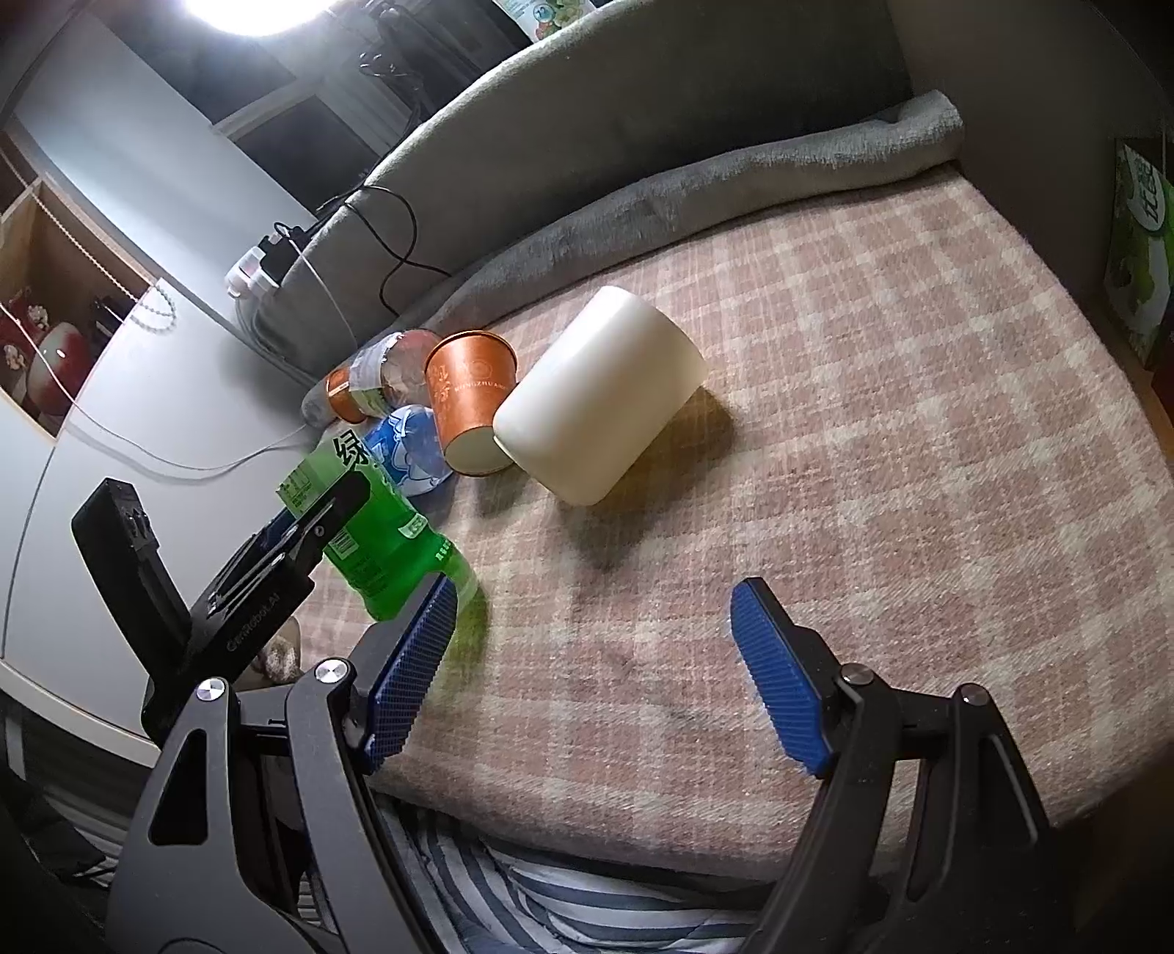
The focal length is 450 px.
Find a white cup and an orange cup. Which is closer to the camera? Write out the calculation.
White cup: pixel (605, 389), depth ≈ 19.7 cm
Orange cup: pixel (470, 372), depth ≈ 28.6 cm
Depths: 19.7 < 28.6
Closer to the camera: white cup
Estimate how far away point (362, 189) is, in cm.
34.7
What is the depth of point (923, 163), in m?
0.196
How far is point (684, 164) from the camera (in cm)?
30.7
